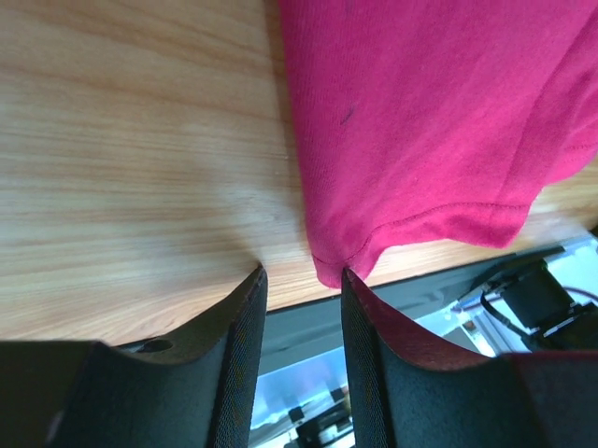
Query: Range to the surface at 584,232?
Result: 20.0 in
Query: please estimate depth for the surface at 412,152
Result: 4.4 in
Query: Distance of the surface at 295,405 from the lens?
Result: 26.1 in
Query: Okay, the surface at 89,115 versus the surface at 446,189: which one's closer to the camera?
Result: The surface at 89,115
